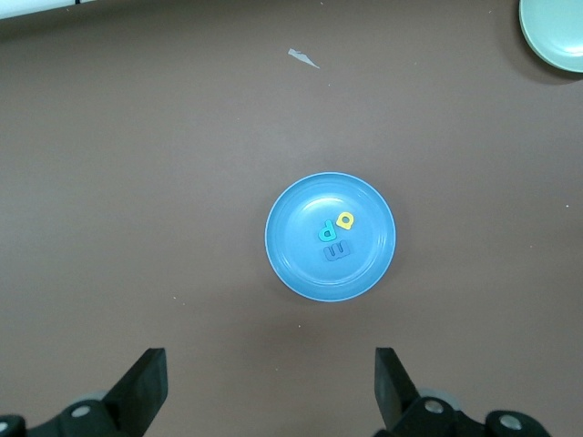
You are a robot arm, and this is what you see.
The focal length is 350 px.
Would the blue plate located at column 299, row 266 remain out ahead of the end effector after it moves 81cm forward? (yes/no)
No.

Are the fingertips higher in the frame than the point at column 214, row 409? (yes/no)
Yes.

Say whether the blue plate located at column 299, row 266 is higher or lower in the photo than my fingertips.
Higher.

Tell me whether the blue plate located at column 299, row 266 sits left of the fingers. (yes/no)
No.

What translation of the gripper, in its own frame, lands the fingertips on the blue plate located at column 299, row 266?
1.7cm right, 4.0cm down and 38.4cm forward.

